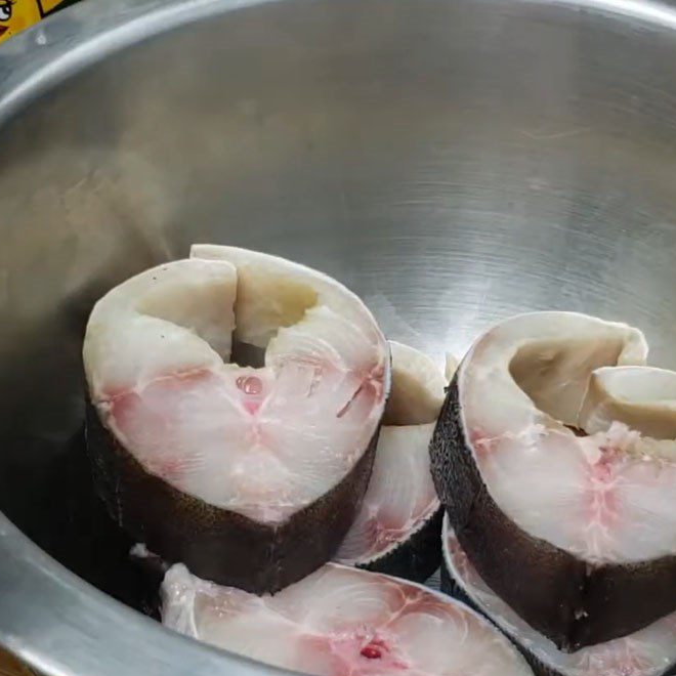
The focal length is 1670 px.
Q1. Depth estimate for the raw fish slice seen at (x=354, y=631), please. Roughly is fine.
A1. Roughly 0.45 meters from the viewpoint.

